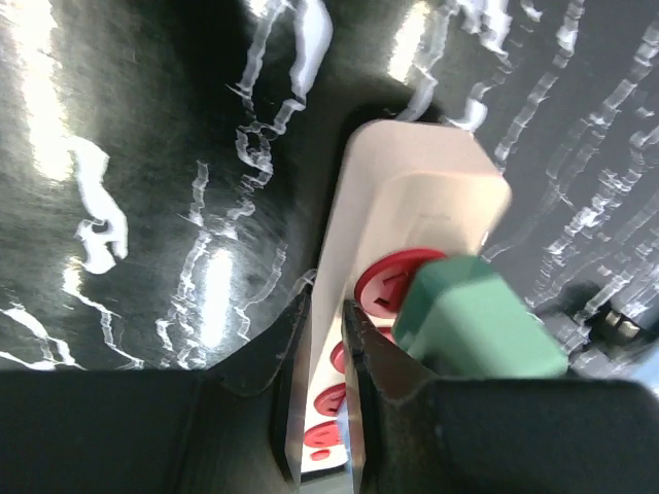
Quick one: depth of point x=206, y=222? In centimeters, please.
Its depth is about 14.2 centimeters.
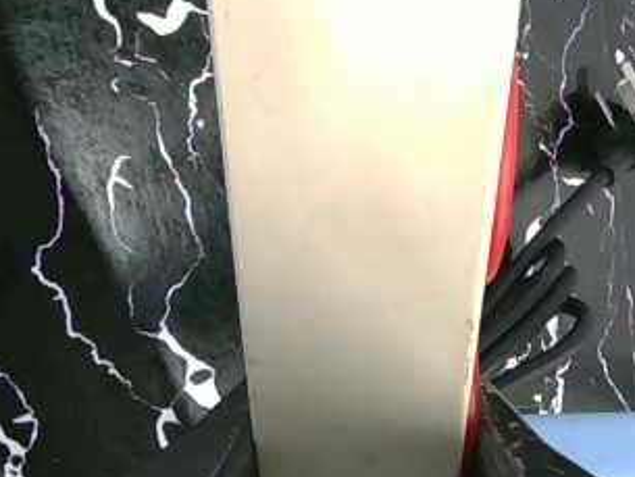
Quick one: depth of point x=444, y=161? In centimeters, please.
Its depth is about 8.2 centimeters.
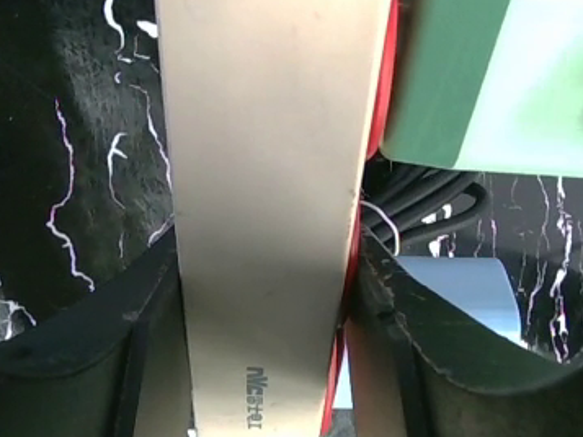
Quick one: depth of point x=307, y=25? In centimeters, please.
Its depth is about 7.7 centimeters.
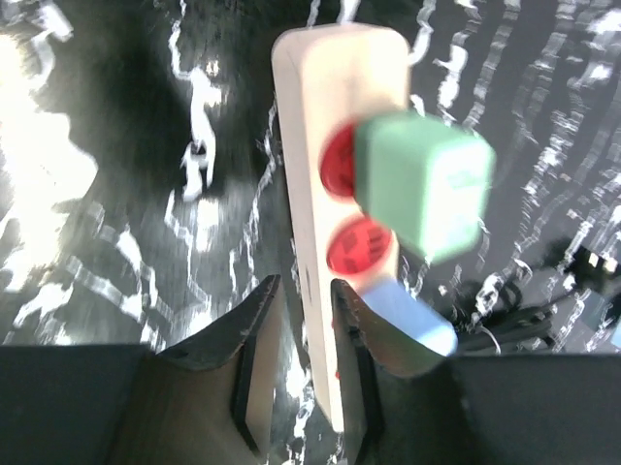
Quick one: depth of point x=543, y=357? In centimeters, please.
Its depth is about 3.3 centimeters.
